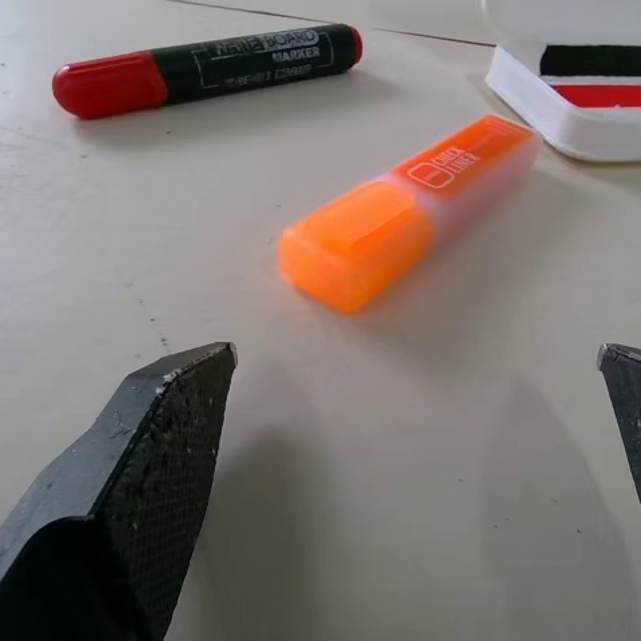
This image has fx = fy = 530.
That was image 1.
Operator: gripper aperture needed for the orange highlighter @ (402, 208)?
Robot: About 25 mm.
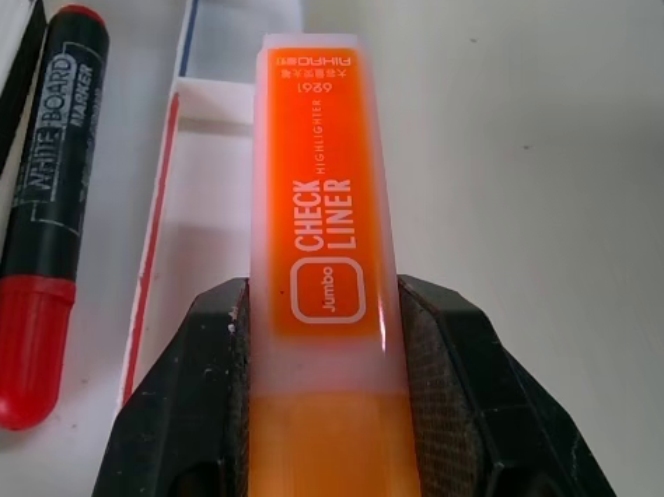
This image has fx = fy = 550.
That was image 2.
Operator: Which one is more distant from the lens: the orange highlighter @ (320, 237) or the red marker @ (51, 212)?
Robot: The red marker.
